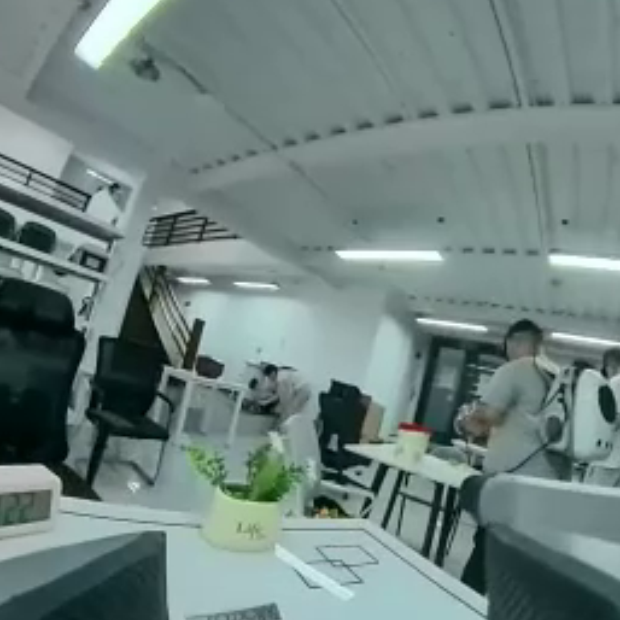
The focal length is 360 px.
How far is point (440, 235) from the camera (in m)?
3.757
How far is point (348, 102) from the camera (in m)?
2.156
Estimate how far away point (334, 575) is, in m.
0.497
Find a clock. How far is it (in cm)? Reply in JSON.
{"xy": [6, 500], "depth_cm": 32.6}
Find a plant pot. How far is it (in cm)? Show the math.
Location: (235, 527)
Edge pixels: (206, 516), (277, 532)
Size in the image = √((277 - 206)² + (532 - 516)²) = 73 px
Physical size ≈ 10.9 cm
Distance from the camera = focal length × physical size / size in the image = 360 × 10.9 / 73 = 53.8 cm
